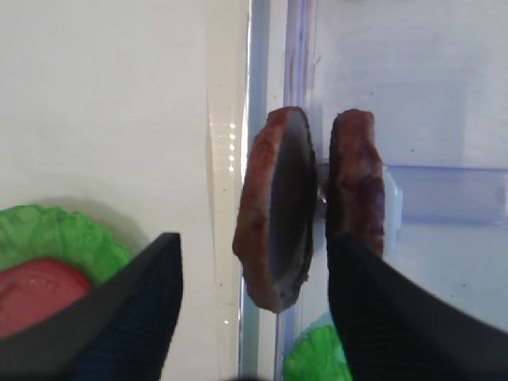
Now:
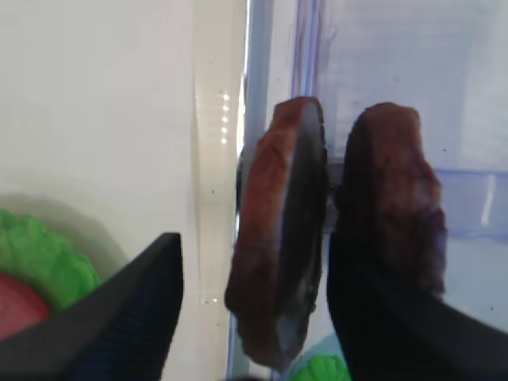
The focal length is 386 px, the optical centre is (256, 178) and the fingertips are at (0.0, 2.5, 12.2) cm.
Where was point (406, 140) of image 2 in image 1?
[360, 132]
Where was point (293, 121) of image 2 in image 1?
[280, 122]
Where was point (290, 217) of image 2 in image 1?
[278, 189]
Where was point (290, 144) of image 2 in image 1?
[277, 137]
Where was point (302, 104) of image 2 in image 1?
[288, 110]
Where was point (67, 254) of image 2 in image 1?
[108, 242]
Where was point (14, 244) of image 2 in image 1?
[65, 236]
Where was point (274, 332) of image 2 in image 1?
[267, 271]
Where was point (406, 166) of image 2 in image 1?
[358, 149]
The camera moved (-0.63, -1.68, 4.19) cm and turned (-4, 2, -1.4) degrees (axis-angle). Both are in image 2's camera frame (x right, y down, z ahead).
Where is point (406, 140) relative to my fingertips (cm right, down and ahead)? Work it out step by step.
Match in image 1: (360, 132)
Lens distortion: small
Without the rotation = (360, 132) rotated by (4, -2, 1.4) degrees = (348, 107)
Parallax in x = 348 - 406 = -58 px
Pixels from centre = 348 - 256 = 92 px
Depth = (focal length · move right - pixels from centre · move ahead) / parallax = (386 · (-0.63) - 92 · 4.19) / (-58) = (-243.18 - 385.48) / (-58) = -628.66 / (-58) = 10.8 cm
Right of the camera = (x - centre x) · depth / focal length = (406 - 256) · 10.8 / 386 = 4.2 cm
Down from the camera = (y - centre y) · depth / focal length = (140 - 178) · 10.8 / 386 = -1.1 cm
Offset = (right, down, depth) - fingertips = (4.2, -1.1, 10.8) - (0.0, 2.5, 12.2) = (4.2, -3.6, -1.4) cm
Between the fingers? no
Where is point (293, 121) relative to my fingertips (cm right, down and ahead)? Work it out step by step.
Match in image 1: (280, 122)
Lens distortion: small
Without the rotation = (280, 122) rotated by (4, -2, 1.4) degrees = (268, 95)
Parallax in y = 95 - 121 = -26 px
Pixels from centre = 95 - 178 = -83 px
Depth = (focal length · move down - pixels from centre · move ahead) / parallax = (386 · (-1.68) - (-83) · 4.19) / (-26) = (-648.48 - (-347.77)) / (-26) = -300.71 / (-26) = 11.6 cm
Right of the camera = (x - centre x) · depth / focal length = (293 - 256) · 11.6 / 386 = 1.1 cm
Down from the camera = (y - centre y) · depth / focal length = (121 - 178) · 11.6 / 386 = -1.7 cm
Offset = (right, down, depth) - fingertips = (1.1, -1.7, 11.6) - (0.0, 2.5, 12.2) = (1.1, -4.2, -0.6) cm
Between the fingers? no
